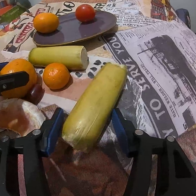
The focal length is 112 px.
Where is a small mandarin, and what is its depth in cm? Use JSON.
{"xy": [56, 76], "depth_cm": 13.8}
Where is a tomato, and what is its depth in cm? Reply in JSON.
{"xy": [85, 12], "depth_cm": 22.1}
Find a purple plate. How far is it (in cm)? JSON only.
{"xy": [104, 23], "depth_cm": 21.8}
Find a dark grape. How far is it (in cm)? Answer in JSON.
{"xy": [35, 91], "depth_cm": 14.1}
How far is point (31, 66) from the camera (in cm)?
14.8
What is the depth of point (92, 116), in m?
0.099
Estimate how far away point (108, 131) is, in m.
0.115
